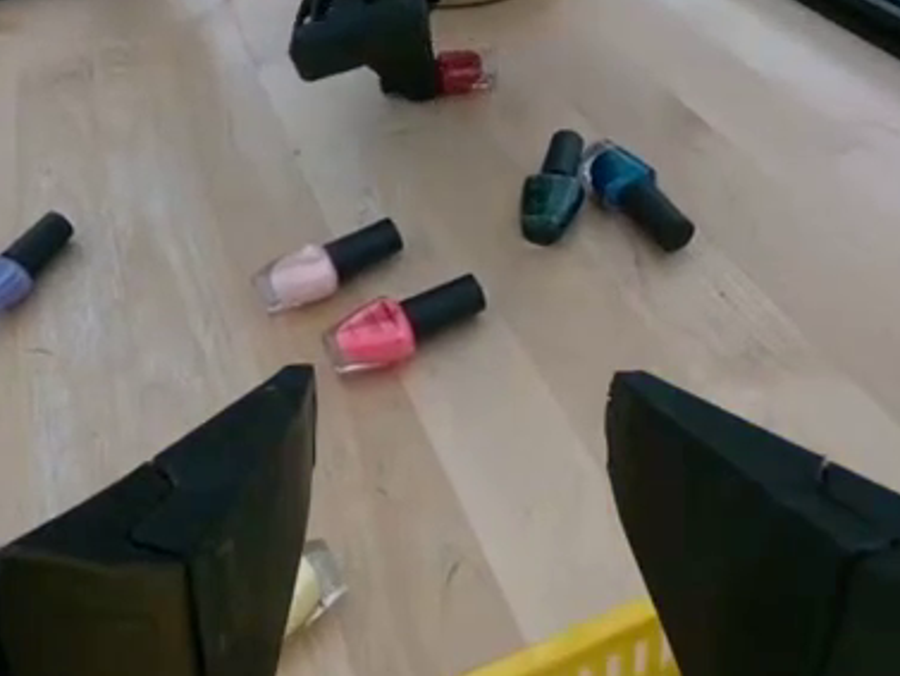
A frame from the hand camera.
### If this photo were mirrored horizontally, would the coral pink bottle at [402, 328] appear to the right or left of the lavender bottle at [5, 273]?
left

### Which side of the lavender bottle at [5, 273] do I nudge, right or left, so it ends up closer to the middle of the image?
left

